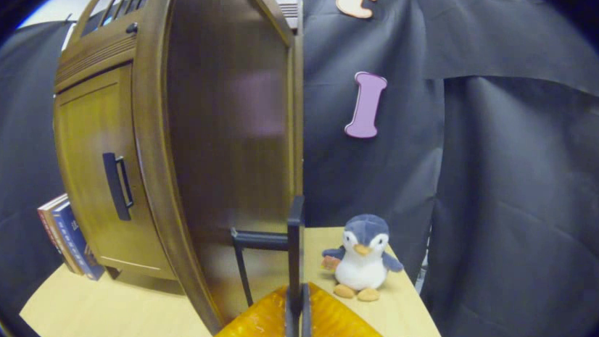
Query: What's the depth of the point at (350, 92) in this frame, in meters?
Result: Somewhere near 0.796 m.
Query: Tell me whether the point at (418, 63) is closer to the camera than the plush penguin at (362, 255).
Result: no
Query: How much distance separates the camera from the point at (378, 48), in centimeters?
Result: Its depth is about 80.3 cm.
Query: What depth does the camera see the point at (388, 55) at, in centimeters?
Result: It's 80.8 cm away.
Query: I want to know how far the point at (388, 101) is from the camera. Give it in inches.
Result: The point at (388, 101) sits about 32.2 in away.
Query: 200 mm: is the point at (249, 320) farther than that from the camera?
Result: no
